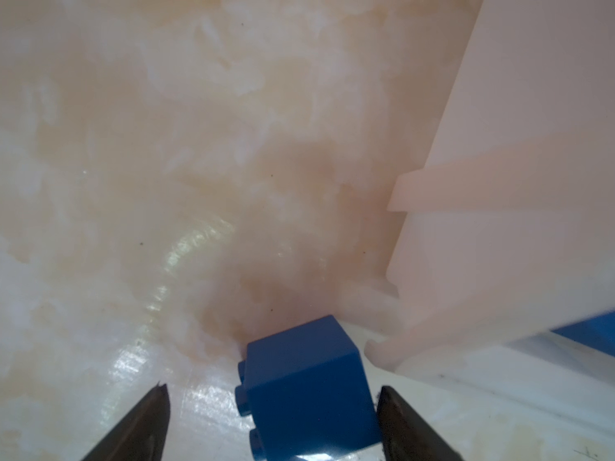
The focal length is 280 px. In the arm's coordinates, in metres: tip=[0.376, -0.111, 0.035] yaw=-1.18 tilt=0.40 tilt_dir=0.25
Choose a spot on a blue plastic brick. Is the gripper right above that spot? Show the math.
Blue plastic brick: pixel (304, 394)
Spot straight below the gripper: (270, 400)
Error right in the picture ≈ 0.011 m
Error up in the picture ≈ 0.005 m
Picture right, in the arm's axes = (cos(yaw), sin(yaw)) = (cos(-1.18), sin(-1.18)) = (0.381, -0.925)
Picture up, in the arm's axes = (-sin(yaw), cos(yaw)) = (0.925, 0.381)
Move = error right × picture right + error up × picture up = 0.011 × (0.381, -0.925) + 0.005 × (0.925, 0.381) = (0.009, -0.008) m
Goal = tip + move = (0.376, -0.111) + (0.009, -0.008) = (0.385, -0.119) m
Length of the move = √(0.009² + (-0.008)²) = 0.012 m
Lined up (within 0.02 m)? 0.012 < 0.02, so yes
